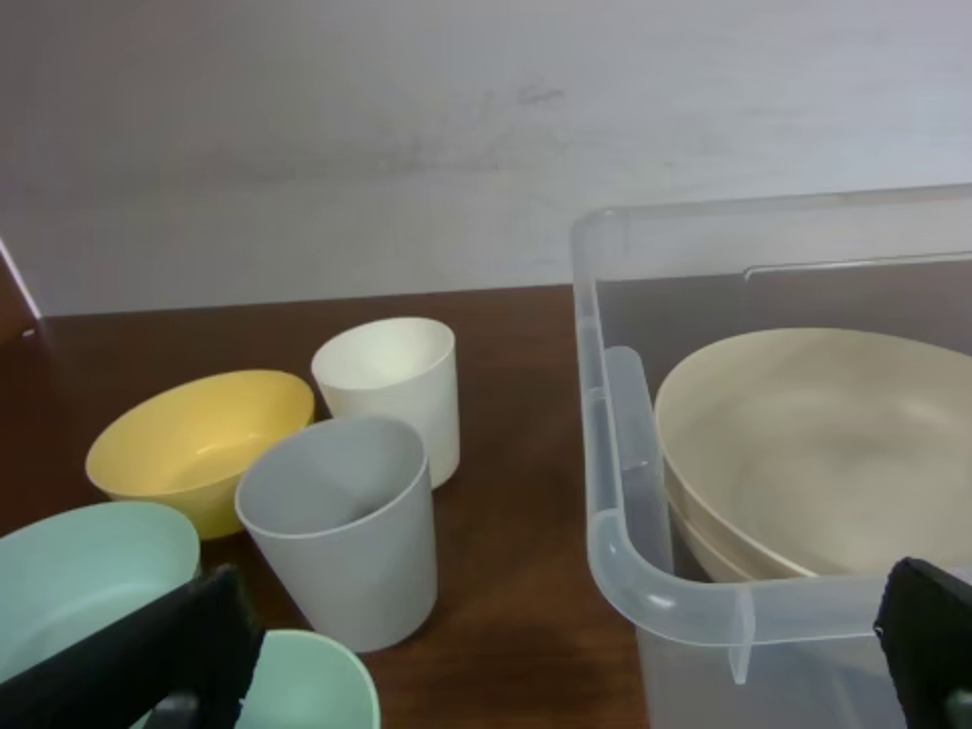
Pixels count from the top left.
left or right of the jaws: the yellow bowl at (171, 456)
Reply in plain English.
The answer is left.

what's the side-to-side gap from the fingers to the cup at (333, 495)
Reply in plain English.
About 11.0 cm left.

30 cm forward along the gripper axis — would that still leave it short of the cup at (333, 495)? (yes/no)
no

